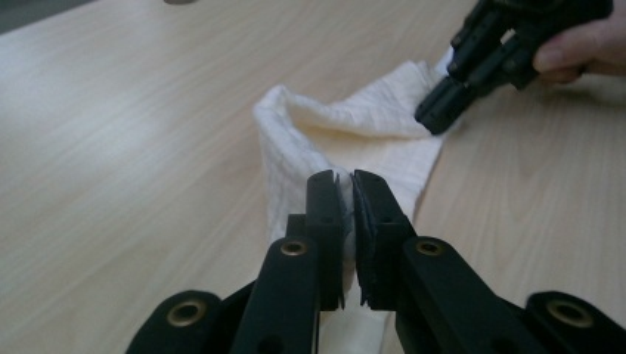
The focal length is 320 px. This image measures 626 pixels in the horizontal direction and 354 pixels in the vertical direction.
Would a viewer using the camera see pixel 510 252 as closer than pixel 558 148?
Yes

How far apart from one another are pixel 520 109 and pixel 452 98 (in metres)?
0.089

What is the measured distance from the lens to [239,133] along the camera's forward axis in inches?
9.90

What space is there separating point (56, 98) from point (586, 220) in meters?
0.418

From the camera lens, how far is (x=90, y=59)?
1.050 ft

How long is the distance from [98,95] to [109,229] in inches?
5.94

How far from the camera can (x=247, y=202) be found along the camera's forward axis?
0.685ft

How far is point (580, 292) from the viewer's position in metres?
0.171

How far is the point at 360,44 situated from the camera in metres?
0.339

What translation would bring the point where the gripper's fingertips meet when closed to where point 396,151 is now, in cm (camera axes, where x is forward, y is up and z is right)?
(12.2, 2.5, 5.2)

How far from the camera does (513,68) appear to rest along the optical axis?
21.0 cm

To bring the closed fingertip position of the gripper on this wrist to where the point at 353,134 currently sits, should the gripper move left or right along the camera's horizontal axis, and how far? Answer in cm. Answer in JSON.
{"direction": "right", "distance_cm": 2.1}

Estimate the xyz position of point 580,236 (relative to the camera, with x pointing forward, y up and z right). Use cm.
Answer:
(19.2, -3.7, 16.4)

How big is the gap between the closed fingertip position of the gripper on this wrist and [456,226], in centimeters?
11.9

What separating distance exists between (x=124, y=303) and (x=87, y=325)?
18mm

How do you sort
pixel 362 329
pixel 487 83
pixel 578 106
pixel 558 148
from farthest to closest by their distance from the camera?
pixel 578 106 → pixel 558 148 → pixel 487 83 → pixel 362 329

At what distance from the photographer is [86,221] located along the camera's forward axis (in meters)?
0.199

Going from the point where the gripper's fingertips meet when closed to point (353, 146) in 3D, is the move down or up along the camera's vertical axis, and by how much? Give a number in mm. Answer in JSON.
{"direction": "up", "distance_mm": 28}

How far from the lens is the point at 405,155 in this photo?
0.761 ft

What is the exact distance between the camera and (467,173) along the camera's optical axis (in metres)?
0.225

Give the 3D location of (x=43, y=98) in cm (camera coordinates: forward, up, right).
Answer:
(27.9, 6.9, -23.6)

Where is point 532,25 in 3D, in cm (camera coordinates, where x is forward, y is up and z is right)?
(20.9, 10.0, 14.6)

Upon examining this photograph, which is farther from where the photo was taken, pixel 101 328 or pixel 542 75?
pixel 542 75

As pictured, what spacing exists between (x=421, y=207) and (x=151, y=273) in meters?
0.167

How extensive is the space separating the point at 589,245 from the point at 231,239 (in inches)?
8.42

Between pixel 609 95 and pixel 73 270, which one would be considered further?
pixel 609 95

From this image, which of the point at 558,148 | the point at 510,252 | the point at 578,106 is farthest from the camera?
the point at 578,106
